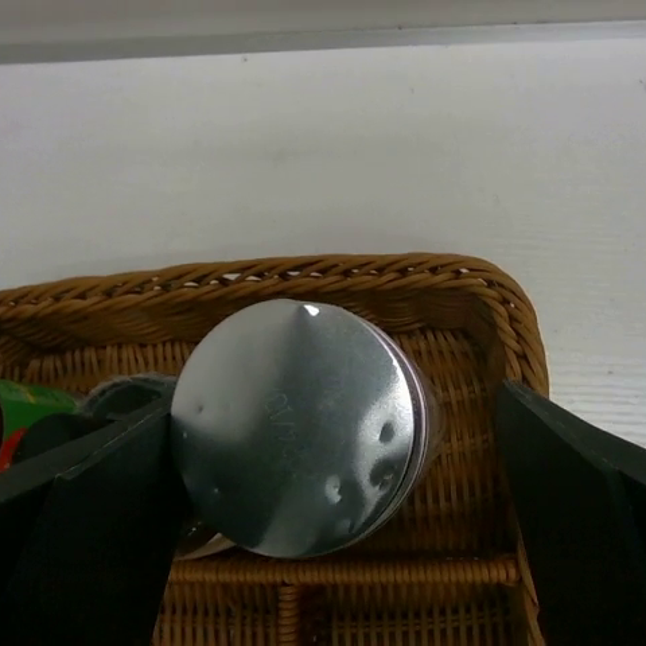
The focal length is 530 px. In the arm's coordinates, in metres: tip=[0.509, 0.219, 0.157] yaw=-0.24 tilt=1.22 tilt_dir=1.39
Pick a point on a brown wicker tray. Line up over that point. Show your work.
Brown wicker tray: at (440, 578)
Where the gripper would land: (349, 396)
Offset right in the picture ≈ 0.020 m
Offset up in the picture ≈ -0.054 m
Picture right, in the arm's axes = (cos(yaw), sin(yaw)) = (cos(-0.24), sin(-0.24)) = (0.971, -0.238)
Picture up, in the arm's axes = (-sin(yaw), cos(yaw)) = (0.238, 0.971)
Move = offset right · picture right + offset up · picture up = 0.020 · (0.971, -0.238) + (-0.054) · (0.238, 0.971) = (0.007, -0.057) m
New position = tip + move = (0.509, 0.219) + (0.007, -0.057) = (0.516, 0.162) m
Length of the move = √(0.007² + (-0.057)²) = 0.057 m
Lined up before moving (within 0.02 m)? 0.057 ≥ 0.02, so no
